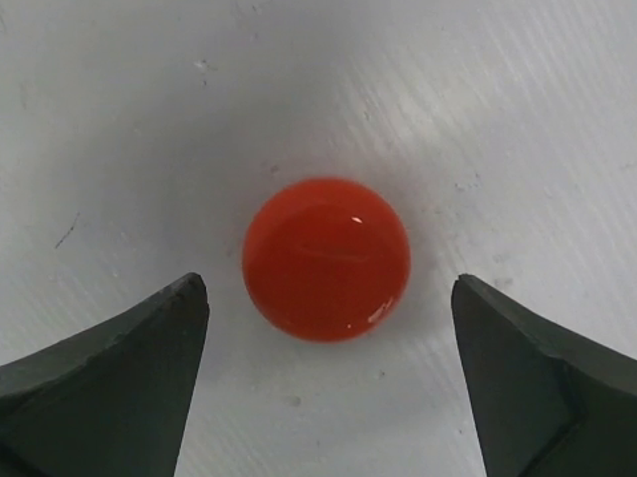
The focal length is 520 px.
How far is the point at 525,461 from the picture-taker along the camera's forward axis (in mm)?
95

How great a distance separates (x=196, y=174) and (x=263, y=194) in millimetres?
21

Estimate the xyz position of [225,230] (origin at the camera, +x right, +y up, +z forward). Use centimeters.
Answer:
(-2.9, 0.3, 16.1)

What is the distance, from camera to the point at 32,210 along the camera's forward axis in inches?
6.25

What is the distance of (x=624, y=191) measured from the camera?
0.528 ft

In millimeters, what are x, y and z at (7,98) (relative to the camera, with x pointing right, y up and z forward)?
(-90, 41, 151)

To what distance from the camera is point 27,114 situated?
0.152 m

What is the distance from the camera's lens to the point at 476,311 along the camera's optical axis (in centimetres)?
12.6

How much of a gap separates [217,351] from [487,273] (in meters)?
0.091

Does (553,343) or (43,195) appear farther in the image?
(43,195)

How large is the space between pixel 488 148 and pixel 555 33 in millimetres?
39

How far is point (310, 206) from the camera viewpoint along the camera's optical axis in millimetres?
142

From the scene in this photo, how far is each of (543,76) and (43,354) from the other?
5.82 inches

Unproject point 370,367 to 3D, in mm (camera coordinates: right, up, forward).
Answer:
(17, -43, 173)

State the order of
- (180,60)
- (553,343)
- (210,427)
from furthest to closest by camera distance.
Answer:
1. (210,427)
2. (180,60)
3. (553,343)

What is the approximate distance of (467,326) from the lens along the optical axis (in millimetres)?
135

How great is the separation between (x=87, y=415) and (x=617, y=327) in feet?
0.540

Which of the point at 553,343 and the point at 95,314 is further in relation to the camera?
the point at 95,314

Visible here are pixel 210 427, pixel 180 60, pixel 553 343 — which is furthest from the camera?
pixel 210 427

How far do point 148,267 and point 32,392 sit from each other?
9.7 cm

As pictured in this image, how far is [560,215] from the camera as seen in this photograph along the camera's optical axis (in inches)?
6.39

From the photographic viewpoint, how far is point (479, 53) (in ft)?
0.493
